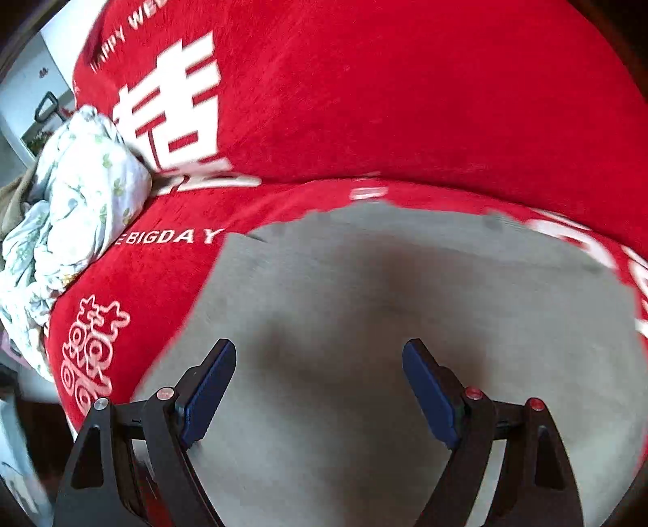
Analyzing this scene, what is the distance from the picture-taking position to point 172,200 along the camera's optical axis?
1.243ft

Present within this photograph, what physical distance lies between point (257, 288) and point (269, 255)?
0.120 feet

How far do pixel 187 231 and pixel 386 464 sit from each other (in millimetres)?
351

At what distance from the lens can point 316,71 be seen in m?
0.180

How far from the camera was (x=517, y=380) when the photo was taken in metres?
0.115

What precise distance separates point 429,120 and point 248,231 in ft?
0.794

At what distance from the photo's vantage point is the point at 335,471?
0.115m

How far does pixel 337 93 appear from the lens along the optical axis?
189mm

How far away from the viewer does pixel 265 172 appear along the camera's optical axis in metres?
0.321

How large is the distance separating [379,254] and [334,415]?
130mm

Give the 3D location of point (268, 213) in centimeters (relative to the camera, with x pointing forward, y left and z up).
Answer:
(31.4, 6.4, 8.2)

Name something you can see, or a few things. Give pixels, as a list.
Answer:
- crumpled white floral cloth (69,227)

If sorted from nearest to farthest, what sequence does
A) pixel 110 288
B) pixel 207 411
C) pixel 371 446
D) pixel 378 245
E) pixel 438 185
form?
pixel 207 411 → pixel 371 446 → pixel 378 245 → pixel 438 185 → pixel 110 288

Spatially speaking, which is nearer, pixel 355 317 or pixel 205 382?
pixel 205 382

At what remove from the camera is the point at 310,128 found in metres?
0.232

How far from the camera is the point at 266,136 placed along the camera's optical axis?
25.8cm

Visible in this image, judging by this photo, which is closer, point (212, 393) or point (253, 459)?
point (212, 393)

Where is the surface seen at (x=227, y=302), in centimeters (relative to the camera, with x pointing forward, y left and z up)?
(21.1, 8.0, -2.3)
